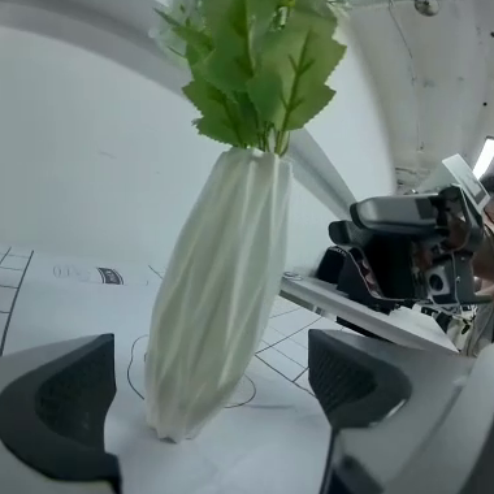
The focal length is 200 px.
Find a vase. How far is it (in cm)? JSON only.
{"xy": [220, 286], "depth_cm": 9.6}
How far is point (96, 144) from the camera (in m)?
0.478
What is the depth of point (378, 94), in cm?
156.1
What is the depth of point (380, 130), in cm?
168.1
